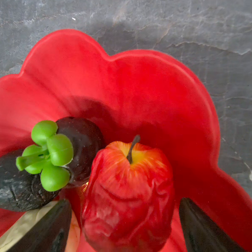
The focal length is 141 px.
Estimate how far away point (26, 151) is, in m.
0.105
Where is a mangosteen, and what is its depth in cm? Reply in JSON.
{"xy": [84, 142], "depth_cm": 11.2}
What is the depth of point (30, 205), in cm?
13.4
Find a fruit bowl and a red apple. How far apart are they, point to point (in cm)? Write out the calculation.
Fruit bowl: pixel (124, 76), depth: about 10.1 cm
Red apple: pixel (130, 174), depth: about 8.4 cm
Difference across the image: about 6.1 cm
Depth difference = 10.1 - 8.4 = 1.7 cm
Distance = sqrt(difference across the image^2 + depth difference^2) = sqrt(6.1^2 + 1.7^2) = 6.3 cm
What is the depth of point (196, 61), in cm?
12.0
